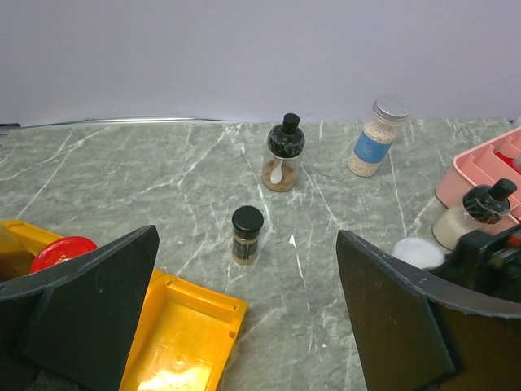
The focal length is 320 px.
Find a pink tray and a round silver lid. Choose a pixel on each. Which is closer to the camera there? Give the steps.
Pink tray: pixel (476, 166), depth ≈ 56.3 cm
Round silver lid: pixel (391, 107), depth ≈ 50.6 cm
Depths: 50.6 < 56.3
Closer: round silver lid
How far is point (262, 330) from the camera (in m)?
0.433
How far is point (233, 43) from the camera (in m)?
0.550
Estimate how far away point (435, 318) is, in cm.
6.6
